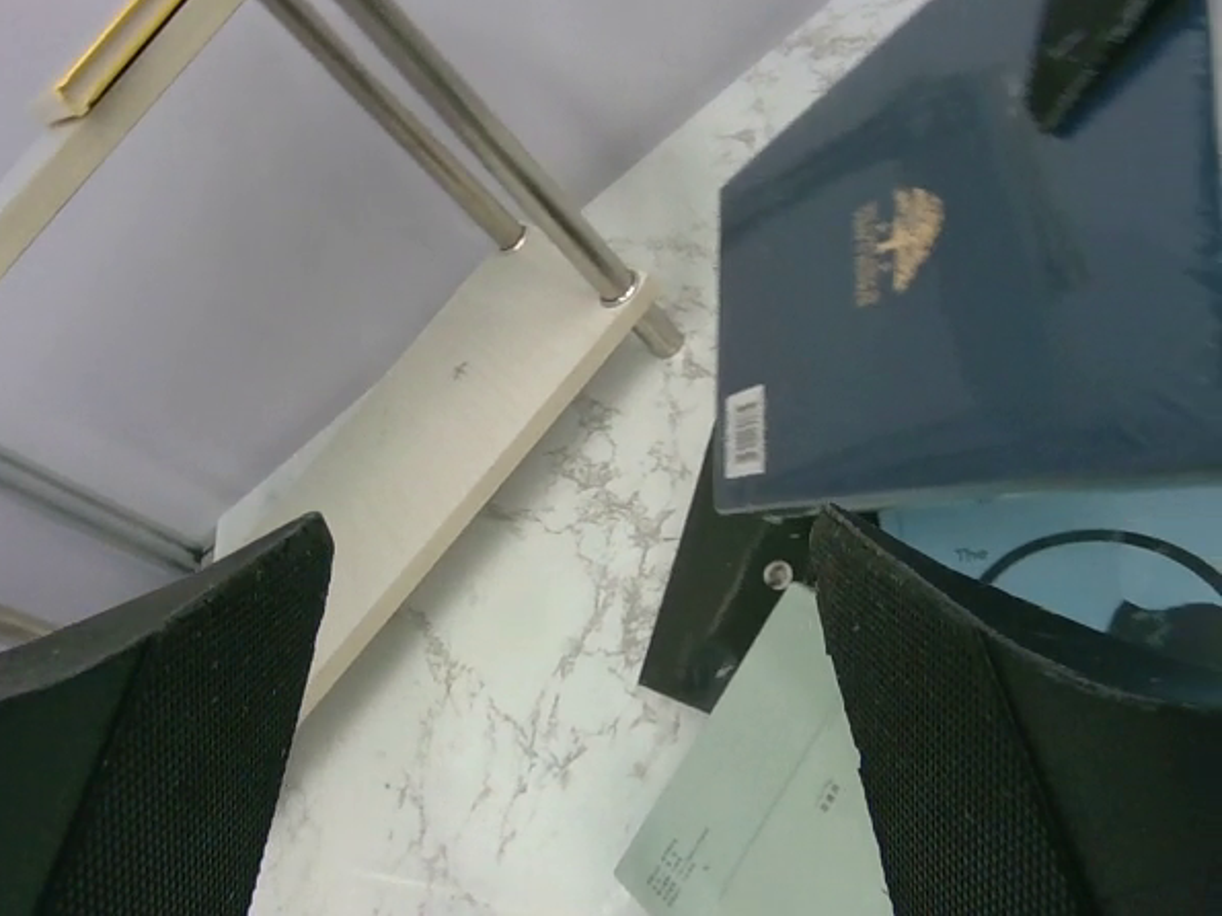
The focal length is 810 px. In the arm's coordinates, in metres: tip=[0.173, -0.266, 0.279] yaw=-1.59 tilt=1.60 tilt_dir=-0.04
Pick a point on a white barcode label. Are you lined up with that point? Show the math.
White barcode label: at (744, 407)
Spot straight below the gripper: (938, 846)
Offset right in the image: about -0.004 m
Offset up in the image: about 0.137 m
Image right, in the arm's axes = (cos(yaw), sin(yaw)) = (cos(-1.59), sin(-1.59)) = (-0.019, -1.000)
Image up, in the arm's axes = (-sin(yaw), cos(yaw)) = (1.000, -0.019)
Move = offset right * image right + offset up * image up = -0.004 * (-0.019, -1.000) + 0.137 * (1.000, -0.019) = (0.137, 0.001) m
Goal = tip + move = (0.173, -0.266) + (0.137, 0.001) = (0.310, -0.265) m
Distance to move = sqrt(0.137^2 + 0.001^2) = 0.137 m
Lined up (within 0.02 m)? 0.137 >= 0.02, so no
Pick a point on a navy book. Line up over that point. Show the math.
Navy book: at (972, 300)
Spot straight below the gripper: (938, 846)
Offset right in the image: about 0.083 m
Offset up in the image: about 0.081 m
Image right, in the arm's axes = (cos(yaw), sin(yaw)) = (cos(-1.59), sin(-1.59)) = (-0.019, -1.000)
Image up, in the arm's axes = (-sin(yaw), cos(yaw)) = (1.000, -0.019)
Move = offset right * image right + offset up * image up = 0.083 * (-0.019, -1.000) + 0.081 * (1.000, -0.019) = (0.079, -0.085) m
Goal = tip + move = (0.173, -0.266) + (0.079, -0.085) = (0.252, -0.351) m
Distance to move = sqrt(0.079^2 + (-0.085)^2) = 0.116 m
Lined up before moving (within 0.02 m)? 0.116 >= 0.02, so no
